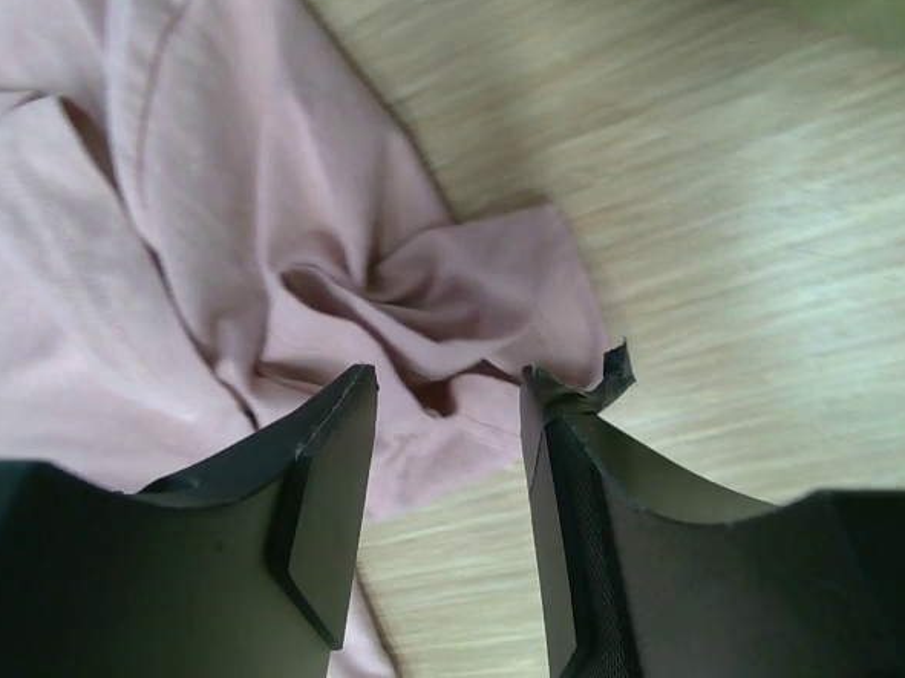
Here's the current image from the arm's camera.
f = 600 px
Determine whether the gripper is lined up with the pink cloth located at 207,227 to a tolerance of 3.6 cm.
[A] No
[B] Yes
[A] No

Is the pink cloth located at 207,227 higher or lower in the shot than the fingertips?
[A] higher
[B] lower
[A] higher

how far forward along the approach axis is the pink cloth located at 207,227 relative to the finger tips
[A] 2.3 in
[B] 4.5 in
[A] 2.3 in

